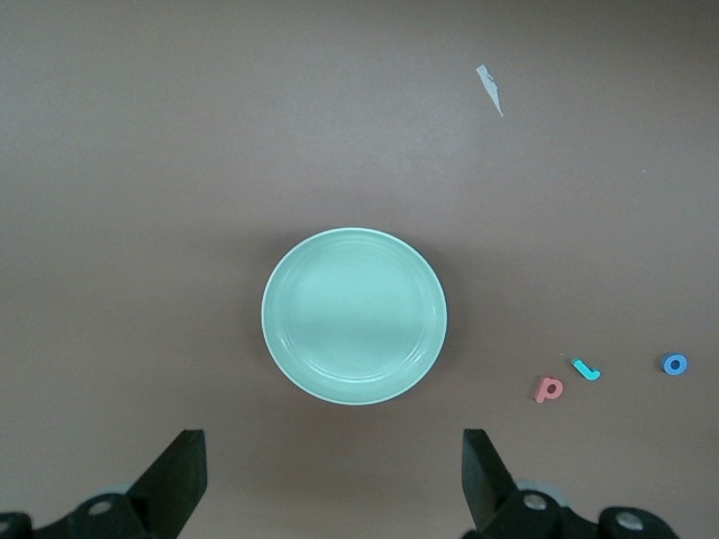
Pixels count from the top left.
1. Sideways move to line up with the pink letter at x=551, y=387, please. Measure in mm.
right 226 millimeters
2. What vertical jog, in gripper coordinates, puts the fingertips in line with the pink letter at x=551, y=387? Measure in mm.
down 97 millimeters
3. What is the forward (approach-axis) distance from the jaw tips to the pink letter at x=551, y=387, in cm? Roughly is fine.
33 centimeters
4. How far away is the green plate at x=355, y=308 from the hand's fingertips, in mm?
320 millimeters
